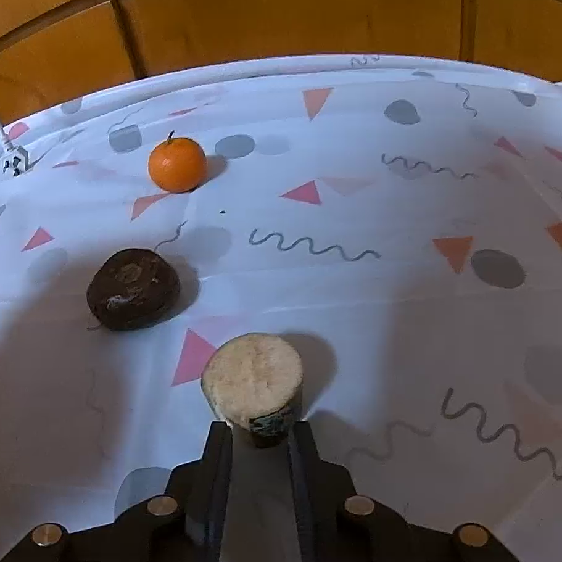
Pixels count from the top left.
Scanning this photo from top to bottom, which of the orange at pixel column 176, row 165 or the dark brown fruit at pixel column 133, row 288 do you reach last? The dark brown fruit
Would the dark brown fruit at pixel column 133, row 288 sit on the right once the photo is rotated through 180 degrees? Yes
